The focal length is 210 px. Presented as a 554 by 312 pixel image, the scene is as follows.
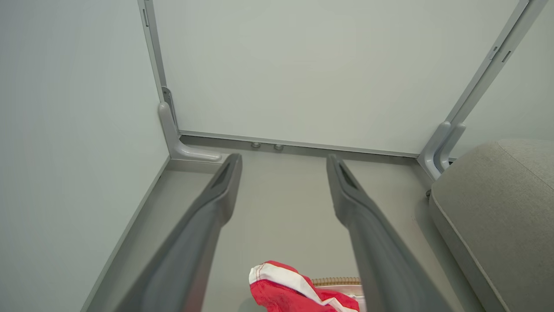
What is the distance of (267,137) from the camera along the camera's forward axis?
81.8 centimetres

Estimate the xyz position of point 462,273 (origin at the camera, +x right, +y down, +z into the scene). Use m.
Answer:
(0.532, 0.336, 0.556)

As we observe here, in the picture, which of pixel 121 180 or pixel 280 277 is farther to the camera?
pixel 121 180

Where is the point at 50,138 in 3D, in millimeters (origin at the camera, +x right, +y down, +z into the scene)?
(-316, -25, 280)

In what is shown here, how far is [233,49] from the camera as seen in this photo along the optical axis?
625 millimetres

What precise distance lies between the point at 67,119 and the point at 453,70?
0.971 metres

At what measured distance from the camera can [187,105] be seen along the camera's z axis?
28.97 inches

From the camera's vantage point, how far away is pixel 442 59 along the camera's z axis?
635 mm

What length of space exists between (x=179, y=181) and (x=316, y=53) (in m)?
0.602

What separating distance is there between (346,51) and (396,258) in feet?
2.233

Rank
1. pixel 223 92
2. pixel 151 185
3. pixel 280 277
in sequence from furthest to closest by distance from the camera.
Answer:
1. pixel 223 92
2. pixel 151 185
3. pixel 280 277

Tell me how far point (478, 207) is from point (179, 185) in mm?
854

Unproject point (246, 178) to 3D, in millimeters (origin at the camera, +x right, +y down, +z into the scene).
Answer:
(-110, 81, 769)

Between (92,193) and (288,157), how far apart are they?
65.0 centimetres

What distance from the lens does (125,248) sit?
1.725 ft

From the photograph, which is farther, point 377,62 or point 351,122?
point 351,122

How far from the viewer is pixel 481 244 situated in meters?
0.466

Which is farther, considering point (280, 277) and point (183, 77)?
point (183, 77)

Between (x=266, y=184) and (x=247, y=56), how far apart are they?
0.420 meters

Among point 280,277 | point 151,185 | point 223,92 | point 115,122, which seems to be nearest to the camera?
point 280,277

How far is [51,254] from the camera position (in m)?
0.284

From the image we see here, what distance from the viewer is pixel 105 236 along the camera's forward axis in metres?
0.405

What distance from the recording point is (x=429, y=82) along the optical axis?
679 millimetres
